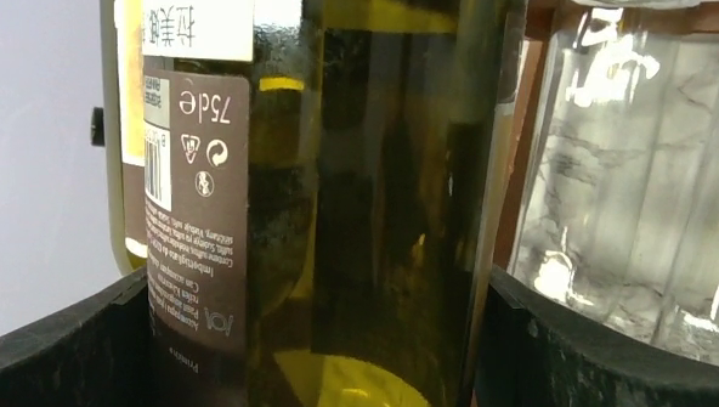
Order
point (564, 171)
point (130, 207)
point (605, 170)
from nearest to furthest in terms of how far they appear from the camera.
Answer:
point (130, 207), point (605, 170), point (564, 171)

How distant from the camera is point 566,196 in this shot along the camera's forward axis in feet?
1.232

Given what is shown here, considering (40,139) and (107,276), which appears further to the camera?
(107,276)

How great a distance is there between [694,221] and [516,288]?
243 mm

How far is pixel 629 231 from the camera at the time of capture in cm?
33.4

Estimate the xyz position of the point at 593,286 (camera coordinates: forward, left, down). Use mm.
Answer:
(354, -155, 55)

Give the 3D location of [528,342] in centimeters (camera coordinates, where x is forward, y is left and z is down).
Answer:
(9.4, -3.0, 2.4)

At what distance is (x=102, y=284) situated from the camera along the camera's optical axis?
574 millimetres

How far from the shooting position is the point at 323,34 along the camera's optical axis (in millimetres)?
75

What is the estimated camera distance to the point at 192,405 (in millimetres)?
94

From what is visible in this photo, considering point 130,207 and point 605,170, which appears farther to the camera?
point 605,170

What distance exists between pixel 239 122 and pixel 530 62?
319mm

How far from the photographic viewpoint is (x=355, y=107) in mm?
80

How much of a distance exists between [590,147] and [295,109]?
0.327m

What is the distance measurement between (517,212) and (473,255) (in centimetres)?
30.2

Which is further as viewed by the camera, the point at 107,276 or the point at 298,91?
the point at 107,276

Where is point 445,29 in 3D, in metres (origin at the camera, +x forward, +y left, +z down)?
(0.080, -0.013, -0.026)

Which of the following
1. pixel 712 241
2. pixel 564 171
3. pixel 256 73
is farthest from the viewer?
pixel 564 171

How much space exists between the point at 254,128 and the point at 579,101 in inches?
13.23

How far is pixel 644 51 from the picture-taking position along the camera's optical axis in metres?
0.327

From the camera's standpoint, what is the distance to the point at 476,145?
0.088 meters

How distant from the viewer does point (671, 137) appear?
1.022 feet

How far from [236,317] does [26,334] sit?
1.45 inches
